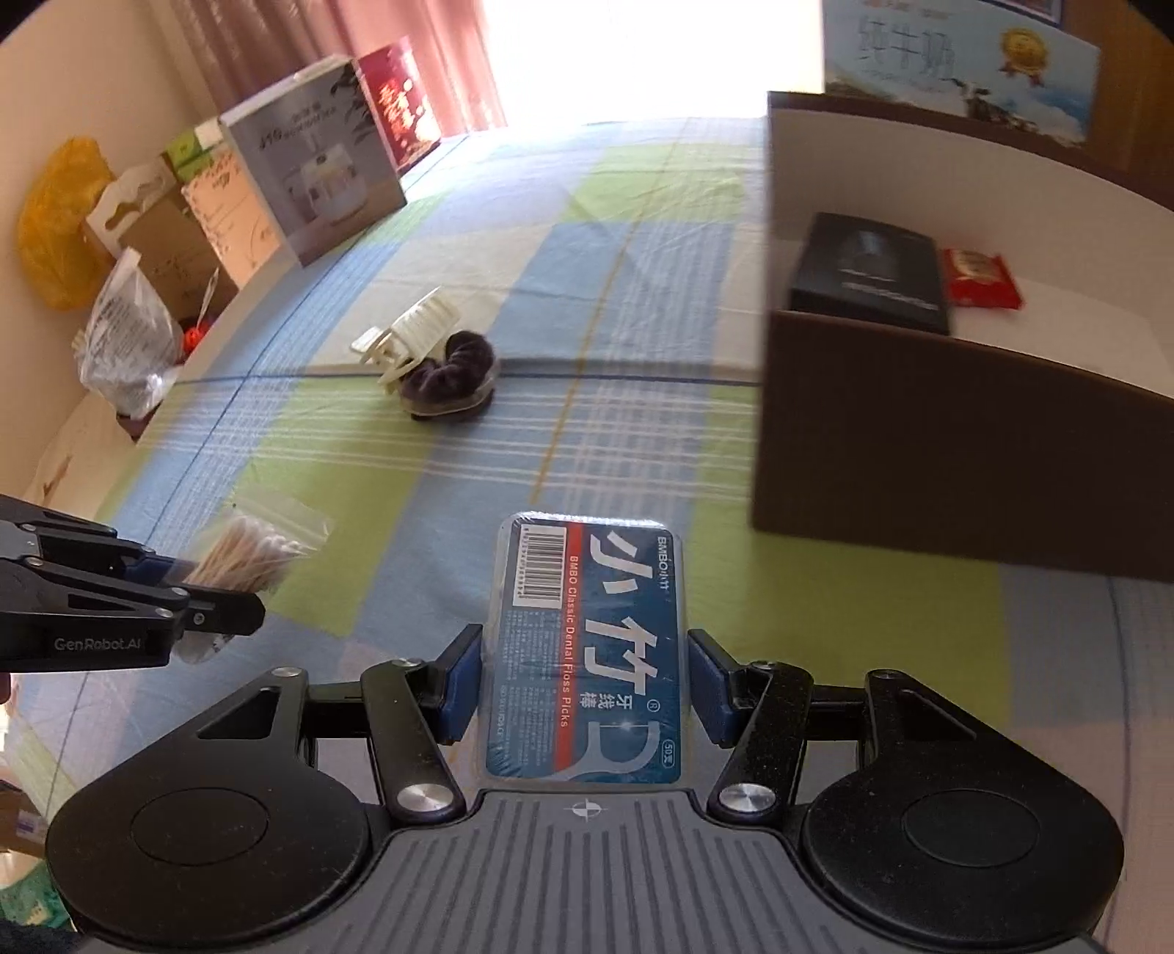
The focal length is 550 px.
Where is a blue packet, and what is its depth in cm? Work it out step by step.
Location: (585, 693)
Edge pixels: (484, 649), (684, 654)
Size in pixels = sqrt((684 - 484)^2 + (654 - 649)^2) = 200 px
Real size ≈ 4.7 cm
Depth = focal length * real size / size in pixels = 550 * 4.7 / 200 = 12.9 cm
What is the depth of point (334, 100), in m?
0.37
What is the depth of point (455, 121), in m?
1.27
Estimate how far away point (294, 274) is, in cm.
46.8
